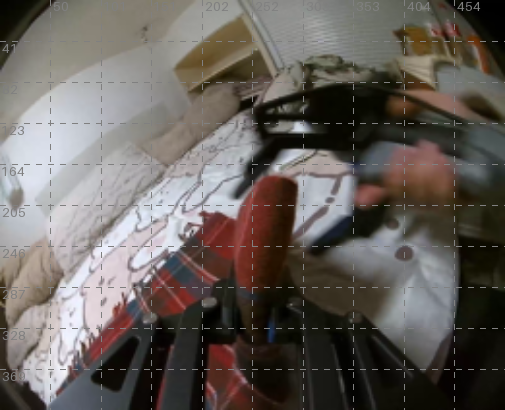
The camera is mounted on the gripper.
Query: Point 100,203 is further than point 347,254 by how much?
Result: 453 millimetres.
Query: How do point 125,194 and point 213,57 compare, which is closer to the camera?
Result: Point 125,194.
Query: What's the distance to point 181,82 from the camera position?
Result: 1259 millimetres.
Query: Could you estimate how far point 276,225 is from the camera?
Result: 62 millimetres.
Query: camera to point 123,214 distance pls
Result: 642 millimetres.
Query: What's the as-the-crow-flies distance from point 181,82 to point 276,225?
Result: 1729 millimetres.
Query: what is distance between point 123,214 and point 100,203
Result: 142 millimetres.
